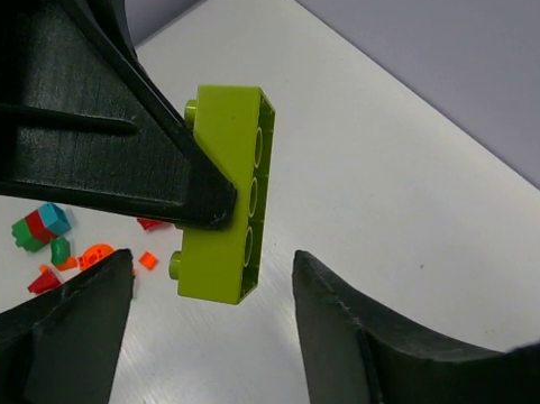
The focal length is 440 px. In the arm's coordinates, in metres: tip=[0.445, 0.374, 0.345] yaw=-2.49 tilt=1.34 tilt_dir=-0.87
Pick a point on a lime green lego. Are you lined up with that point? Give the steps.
Lime green lego: at (221, 262)
Spot straight below the gripper: (210, 259)
Error right in the picture ≈ 0.009 m
Error up in the picture ≈ -0.007 m
Picture right, in the arm's axes = (cos(yaw), sin(yaw)) = (cos(-2.49), sin(-2.49)) = (-0.795, -0.606)
Picture up, in the arm's axes = (-sin(yaw), cos(yaw)) = (0.606, -0.795)
Move = error right · picture right + error up · picture up = 0.009 · (-0.795, -0.606) + (-0.007) · (0.606, -0.795) = (-0.011, 0.000) m
Goal = tip + move = (0.445, 0.374) + (-0.011, 0.000) = (0.434, 0.374) m
Distance to move = √((-0.011)² + 0.000²) = 0.011 m
Lined up (within 0.02 m)? 0.011 < 0.02, so yes
